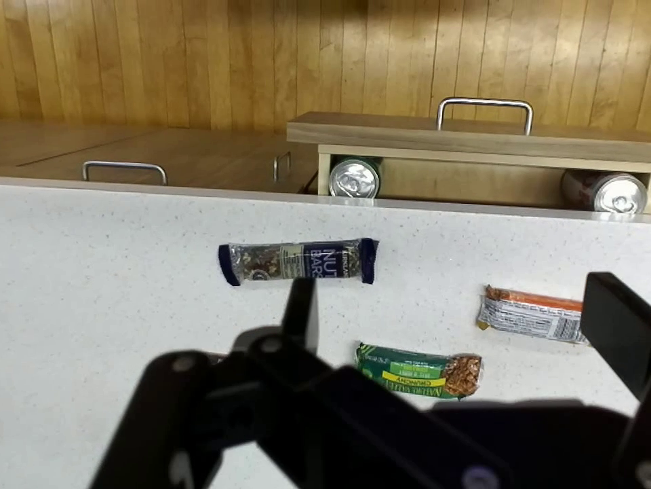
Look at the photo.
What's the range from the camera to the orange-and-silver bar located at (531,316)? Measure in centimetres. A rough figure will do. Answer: about 48 centimetres
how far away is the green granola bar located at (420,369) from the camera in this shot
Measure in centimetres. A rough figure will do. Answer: about 51 centimetres
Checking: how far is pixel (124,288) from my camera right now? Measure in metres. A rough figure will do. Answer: about 0.55 metres
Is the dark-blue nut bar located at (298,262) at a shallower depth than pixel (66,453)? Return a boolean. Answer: true
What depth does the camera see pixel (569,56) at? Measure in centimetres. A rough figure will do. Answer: about 118 centimetres
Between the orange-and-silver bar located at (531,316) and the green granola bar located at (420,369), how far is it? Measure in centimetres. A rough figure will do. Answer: about 13 centimetres
